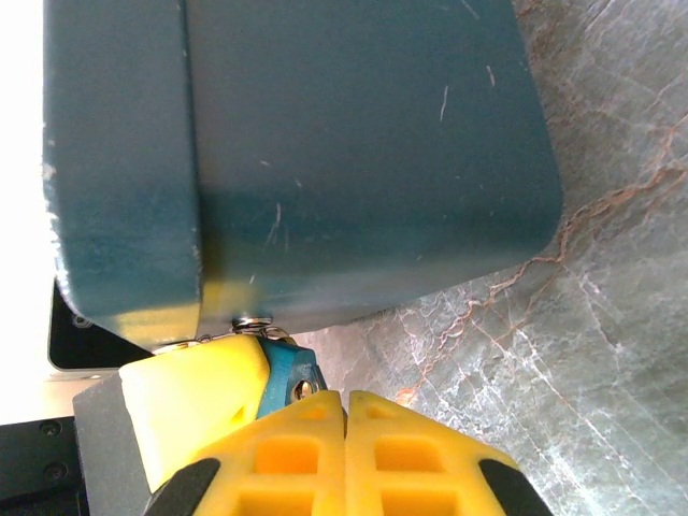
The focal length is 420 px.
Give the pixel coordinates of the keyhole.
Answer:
[252,323]

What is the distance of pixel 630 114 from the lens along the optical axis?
0.085 metres

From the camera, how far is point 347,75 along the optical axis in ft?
0.237

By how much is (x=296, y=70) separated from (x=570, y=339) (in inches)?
3.38

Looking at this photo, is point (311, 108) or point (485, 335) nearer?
point (311, 108)

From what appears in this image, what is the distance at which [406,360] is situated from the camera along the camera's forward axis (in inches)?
6.29

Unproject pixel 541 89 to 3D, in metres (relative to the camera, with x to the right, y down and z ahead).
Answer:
(0.047, -0.040, 0.102)

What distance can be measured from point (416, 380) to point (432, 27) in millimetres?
117

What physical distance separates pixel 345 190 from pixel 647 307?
69mm

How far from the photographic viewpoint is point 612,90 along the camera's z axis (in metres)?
0.088

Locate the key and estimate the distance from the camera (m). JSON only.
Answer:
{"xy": [290, 371], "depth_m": 0.110}

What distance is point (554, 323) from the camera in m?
0.104

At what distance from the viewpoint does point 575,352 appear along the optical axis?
9.9 centimetres

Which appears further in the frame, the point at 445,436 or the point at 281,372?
the point at 281,372

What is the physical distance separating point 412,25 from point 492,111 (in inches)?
0.89

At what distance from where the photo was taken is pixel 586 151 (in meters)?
0.094

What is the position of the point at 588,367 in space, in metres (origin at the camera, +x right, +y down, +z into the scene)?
(0.056, 0.026, 0.097)

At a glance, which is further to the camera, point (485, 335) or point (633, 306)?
point (485, 335)

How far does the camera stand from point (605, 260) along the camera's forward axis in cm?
9.2
